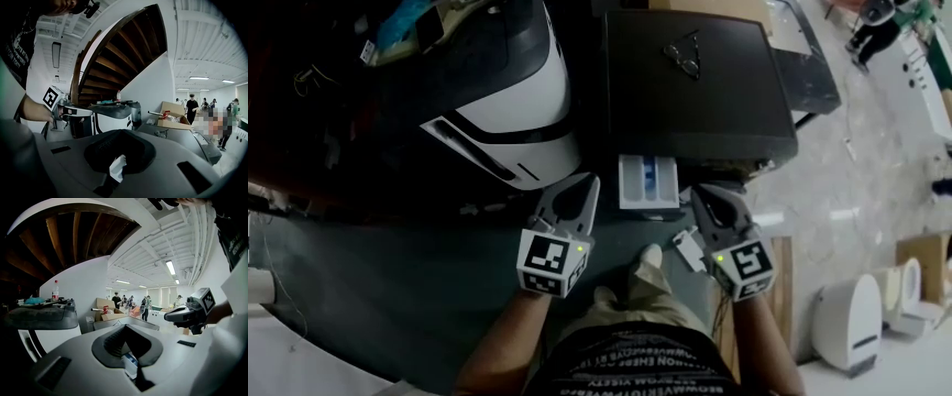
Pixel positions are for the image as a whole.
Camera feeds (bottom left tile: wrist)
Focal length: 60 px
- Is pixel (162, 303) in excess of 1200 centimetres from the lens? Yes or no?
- No.
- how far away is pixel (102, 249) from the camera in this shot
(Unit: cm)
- 124.7 centimetres.
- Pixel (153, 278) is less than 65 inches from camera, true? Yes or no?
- No.
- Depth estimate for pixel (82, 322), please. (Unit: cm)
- 128.0 centimetres.
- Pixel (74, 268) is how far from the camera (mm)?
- 1102 millimetres.
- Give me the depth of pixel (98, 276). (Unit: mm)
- 1547 millimetres.
